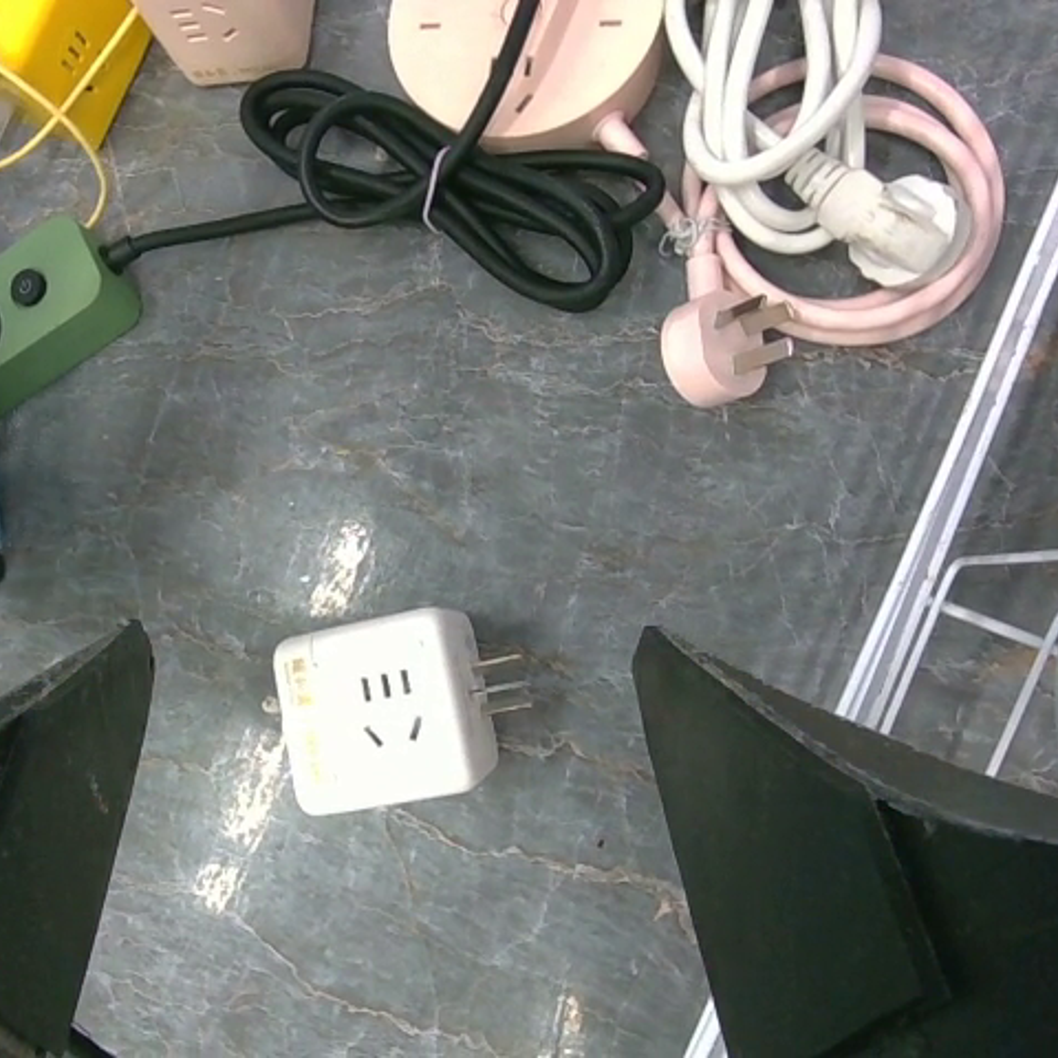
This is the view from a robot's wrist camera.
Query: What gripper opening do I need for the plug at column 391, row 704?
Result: About 7.7 centimetres across.
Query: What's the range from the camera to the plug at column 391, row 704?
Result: 26.2 centimetres.
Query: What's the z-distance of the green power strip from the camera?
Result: Somewhere near 34.8 centimetres.
